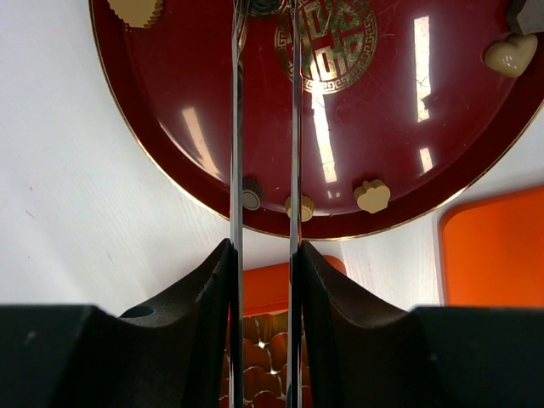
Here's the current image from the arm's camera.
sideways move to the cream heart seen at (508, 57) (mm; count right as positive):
161
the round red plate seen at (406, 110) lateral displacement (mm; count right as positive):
105
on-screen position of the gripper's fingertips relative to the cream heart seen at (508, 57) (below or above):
below
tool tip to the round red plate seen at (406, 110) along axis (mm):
132
